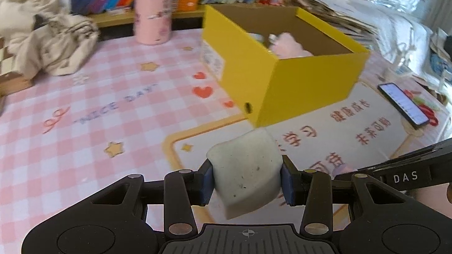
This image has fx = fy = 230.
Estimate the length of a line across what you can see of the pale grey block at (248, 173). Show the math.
True size: about 4.7 cm
Endpoints: (236, 137), (261, 207)
Apparent size = sqrt((261 - 236)^2 + (207 - 137)^2) = 74 px
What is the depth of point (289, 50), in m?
0.431
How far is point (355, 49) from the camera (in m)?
0.422
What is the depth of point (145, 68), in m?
0.412
